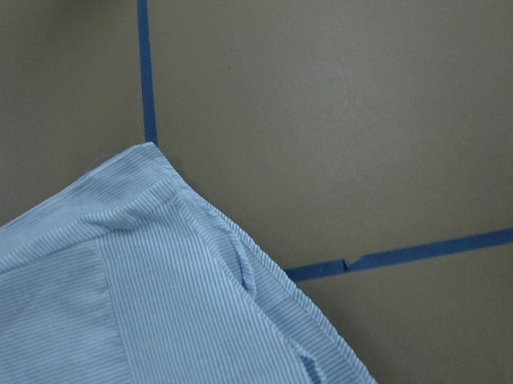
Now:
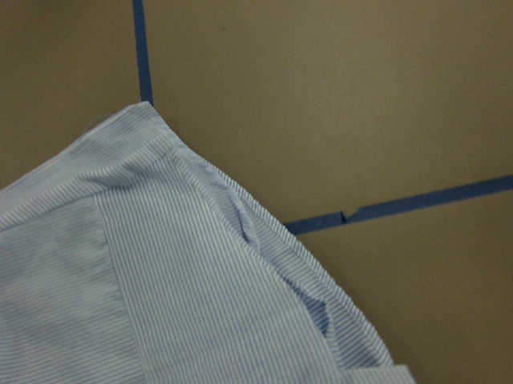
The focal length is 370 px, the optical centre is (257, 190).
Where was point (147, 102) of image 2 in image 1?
[151, 142]
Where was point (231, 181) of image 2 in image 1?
[233, 225]
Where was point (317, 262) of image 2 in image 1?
[318, 311]
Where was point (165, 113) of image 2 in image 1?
[169, 152]
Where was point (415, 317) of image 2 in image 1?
[415, 372]
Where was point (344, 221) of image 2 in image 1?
[345, 269]
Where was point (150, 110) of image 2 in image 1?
[154, 151]
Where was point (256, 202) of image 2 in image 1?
[257, 246]
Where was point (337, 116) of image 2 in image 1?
[340, 161]
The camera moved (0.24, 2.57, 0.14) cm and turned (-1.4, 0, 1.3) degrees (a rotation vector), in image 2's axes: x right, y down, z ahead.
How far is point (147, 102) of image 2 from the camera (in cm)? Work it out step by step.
Same point in image 1: (151, 142)
Lens distortion: small
Without the rotation = (151, 142) rotated by (1.4, 0, -1.3) degrees = (149, 135)
Parallax in y = 135 − 102 = 33 px
Pixels from centre = 135 − 190 = -55 px
Depth = (focal length × move down − pixels from centre × move ahead) / parallax = (370 × 2.57 − (-55) × 0.14) / 33 = (950.9 − (-7.7)) / 33 = 958.6 / 33 = 29.0 cm
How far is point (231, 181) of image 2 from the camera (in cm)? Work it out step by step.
Same point in image 1: (233, 225)
Lens distortion: small
Without the rotation = (233, 225) rotated by (1.4, 0, -1.3) degrees = (234, 216)
Parallax in y = 216 − 181 = 35 px
Pixels from centre = 216 − 190 = 26 px
Depth = (focal length × move down − pixels from centre × move ahead) / parallax = (370 × 2.57 − 26 × 0.14) / 35 = (950.9 − 3.64) / 35 = 947.26 / 35 = 27.1 cm
